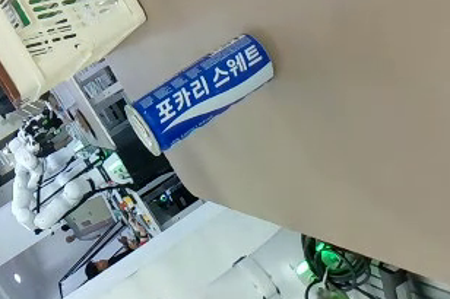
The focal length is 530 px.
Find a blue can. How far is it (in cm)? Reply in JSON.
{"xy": [228, 75], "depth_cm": 45.7}
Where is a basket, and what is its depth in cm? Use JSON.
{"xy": [46, 2], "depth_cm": 63.7}
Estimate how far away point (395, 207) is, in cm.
42.8
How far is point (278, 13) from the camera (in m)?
0.415
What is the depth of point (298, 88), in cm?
46.2
